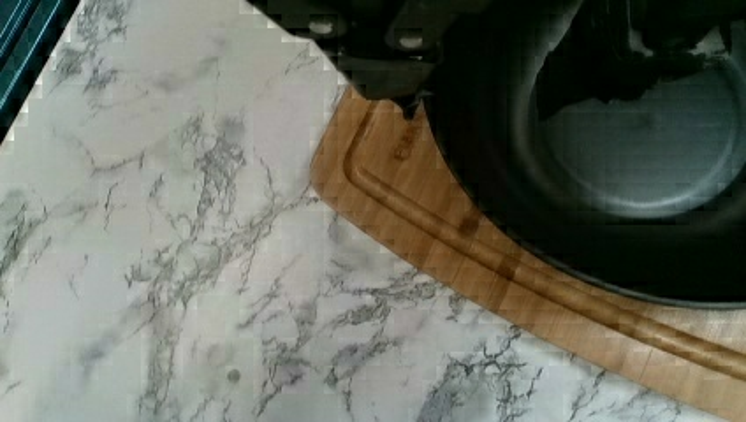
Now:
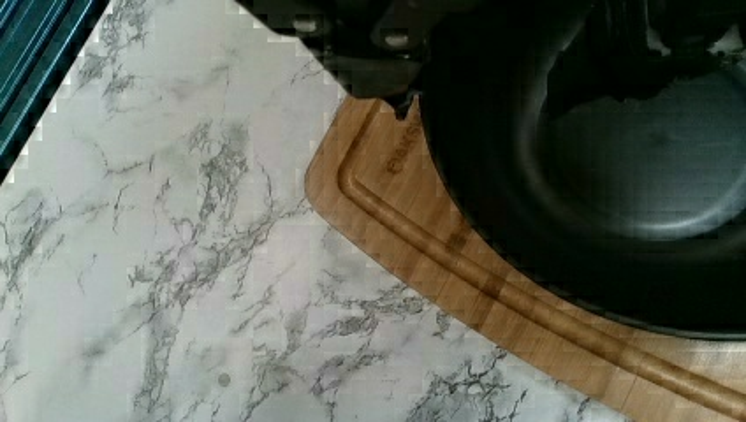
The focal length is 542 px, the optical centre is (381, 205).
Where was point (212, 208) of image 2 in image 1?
[209, 203]
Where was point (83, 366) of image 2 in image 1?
[81, 371]
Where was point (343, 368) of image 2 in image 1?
[358, 356]
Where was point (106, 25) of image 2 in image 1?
[82, 18]
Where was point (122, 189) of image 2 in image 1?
[111, 187]
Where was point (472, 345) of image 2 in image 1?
[486, 326]
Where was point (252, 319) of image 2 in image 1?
[260, 313]
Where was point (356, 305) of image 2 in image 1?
[367, 293]
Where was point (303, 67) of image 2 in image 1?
[297, 56]
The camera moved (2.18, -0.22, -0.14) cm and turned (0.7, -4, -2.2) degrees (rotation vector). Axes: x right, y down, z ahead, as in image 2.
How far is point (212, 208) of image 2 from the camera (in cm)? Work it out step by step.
Match in image 1: (209, 203)
Lens distortion: small
Without the rotation = (209, 203) rotated by (-0.7, 4, 2.2) degrees = (250, 204)
Parallax in x = 250 − 212 = 38 px
Pixels from centre = 250 − 381 = -131 px
Depth = (focal length × move right − pixels from centre × move ahead) ÷ parallax = (542 × 2.18 − (-131) × (-0.14)) ÷ 38 = (1181.56 − 18.34) ÷ 38 = 1163.22 ÷ 38 = 30.6 cm
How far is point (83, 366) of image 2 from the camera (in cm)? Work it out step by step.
Match in image 1: (81, 371)
Lens distortion: small
Without the rotation = (81, 371) rotated by (-0.7, 4, 2.2) degrees = (122, 362)
Parallax in x = 122 − 83 = 39 px
Pixels from centre = 122 − 381 = -259 px
Depth = (focal length × move right − pixels from centre × move ahead) ÷ parallax = (542 × 2.18 − (-259) × (-0.14)) ÷ 39 = (1181.56 − 36.26) ÷ 39 = 1145.3 ÷ 39 = 29.4 cm
